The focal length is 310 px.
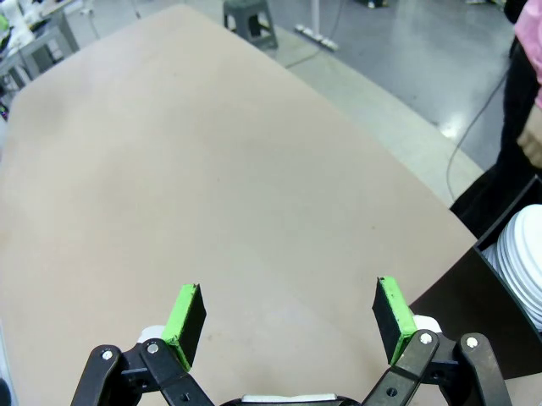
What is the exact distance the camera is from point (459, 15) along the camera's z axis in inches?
98.99

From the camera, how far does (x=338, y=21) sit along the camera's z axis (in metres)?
2.384

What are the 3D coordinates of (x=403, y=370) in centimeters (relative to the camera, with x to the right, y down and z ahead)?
(3.8, 4.6, 7.4)

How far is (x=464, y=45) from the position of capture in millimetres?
2122

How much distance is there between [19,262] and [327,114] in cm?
51.8

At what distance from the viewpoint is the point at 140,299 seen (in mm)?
310

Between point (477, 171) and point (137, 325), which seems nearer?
point (137, 325)

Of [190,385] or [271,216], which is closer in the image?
[190,385]

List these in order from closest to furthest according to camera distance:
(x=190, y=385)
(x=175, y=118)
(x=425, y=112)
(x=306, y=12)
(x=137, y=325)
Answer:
(x=190, y=385), (x=137, y=325), (x=175, y=118), (x=425, y=112), (x=306, y=12)

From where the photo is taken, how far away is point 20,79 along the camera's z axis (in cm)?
157.9

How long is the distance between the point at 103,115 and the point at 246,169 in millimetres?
324

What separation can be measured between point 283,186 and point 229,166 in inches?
3.08

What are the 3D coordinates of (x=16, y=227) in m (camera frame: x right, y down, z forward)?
(-0.419, 0.030, 0.384)

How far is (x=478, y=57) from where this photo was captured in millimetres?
2012

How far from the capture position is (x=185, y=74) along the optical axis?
1.747 feet

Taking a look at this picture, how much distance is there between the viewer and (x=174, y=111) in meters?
0.475

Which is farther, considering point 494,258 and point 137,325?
point 137,325

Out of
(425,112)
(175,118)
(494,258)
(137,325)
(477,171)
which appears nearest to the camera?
(494,258)

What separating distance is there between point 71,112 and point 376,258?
2.036 feet

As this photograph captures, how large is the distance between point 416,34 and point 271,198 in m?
2.723

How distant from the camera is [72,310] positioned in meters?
0.307

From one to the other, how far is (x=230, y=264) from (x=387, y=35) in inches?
104.21

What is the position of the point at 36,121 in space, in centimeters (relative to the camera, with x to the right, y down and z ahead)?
(-53.4, -20.1, 53.9)
